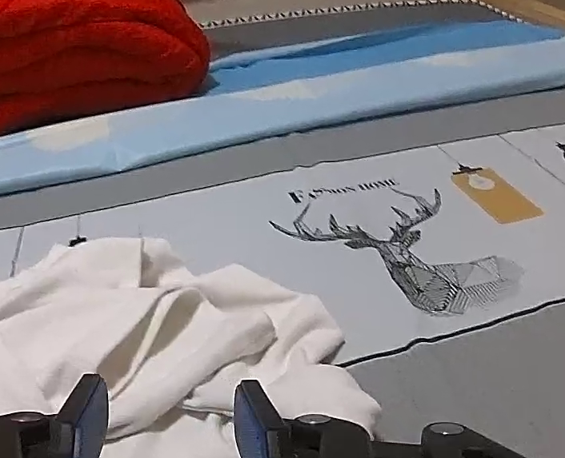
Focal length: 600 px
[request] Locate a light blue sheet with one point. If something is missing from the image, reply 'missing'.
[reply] x=258, y=92
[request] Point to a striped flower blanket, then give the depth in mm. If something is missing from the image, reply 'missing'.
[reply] missing
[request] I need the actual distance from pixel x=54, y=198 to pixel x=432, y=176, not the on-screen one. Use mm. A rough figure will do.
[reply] 462
